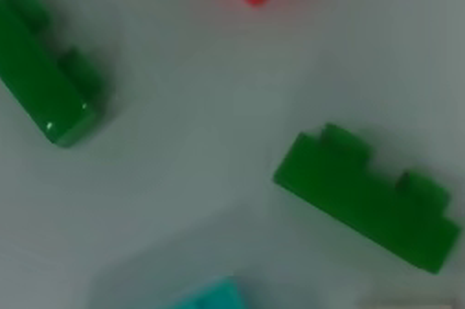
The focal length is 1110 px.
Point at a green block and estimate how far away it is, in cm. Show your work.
Position in the image: (324, 170)
Edges: (293, 145), (454, 241)
Apparent size = √((454 - 293)² + (241 - 145)²) = 187 px
Real size ≈ 3.1 cm
Depth = focal length · real size / apparent size = 1110 · 3.1 / 187 = 18.4 cm
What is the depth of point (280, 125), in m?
0.203
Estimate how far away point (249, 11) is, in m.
0.206
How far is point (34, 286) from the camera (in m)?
0.203
